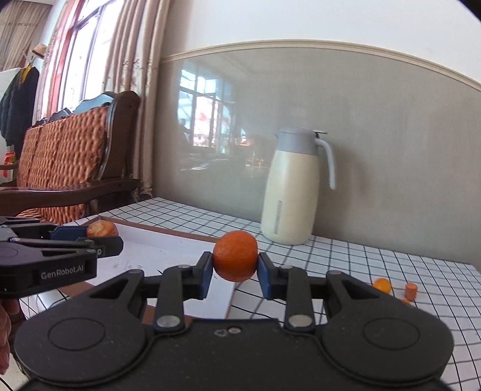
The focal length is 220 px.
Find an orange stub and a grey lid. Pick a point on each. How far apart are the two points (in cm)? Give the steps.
Orange stub: at (411, 288), depth ~ 29.2 cm
Grey lid: at (298, 140), depth ~ 47.0 cm
Offset across the image ~ 34.7 cm
Depth offset = 47.0 - 29.2 = 17.8 cm
Distance = sqrt(offset across the image**2 + depth offset**2) = sqrt(34.7**2 + 17.8**2) = 39.0 cm
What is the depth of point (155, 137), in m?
0.82
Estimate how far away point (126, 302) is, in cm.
6.3
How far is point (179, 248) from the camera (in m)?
0.43
